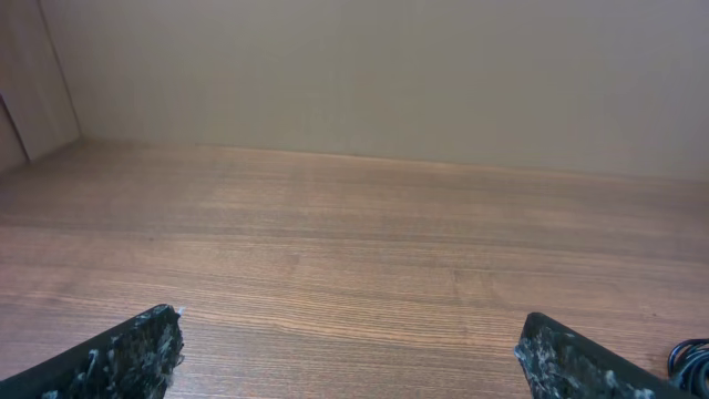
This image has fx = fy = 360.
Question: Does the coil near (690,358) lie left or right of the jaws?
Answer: right

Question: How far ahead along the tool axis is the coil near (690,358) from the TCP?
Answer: 12.4 centimeters

